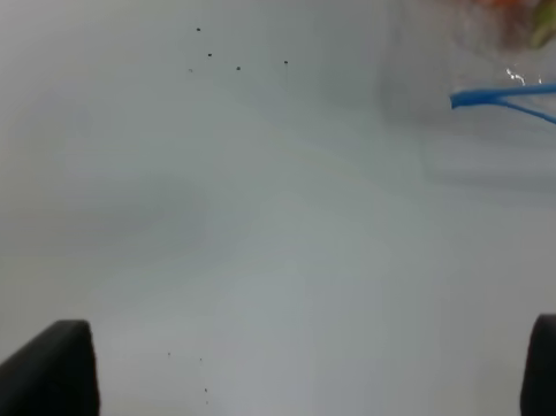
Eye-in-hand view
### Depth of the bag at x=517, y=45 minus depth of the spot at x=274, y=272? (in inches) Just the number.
3.5

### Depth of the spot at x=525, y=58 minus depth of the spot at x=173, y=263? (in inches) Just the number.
3.2

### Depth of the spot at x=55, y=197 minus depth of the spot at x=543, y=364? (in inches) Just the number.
14.2

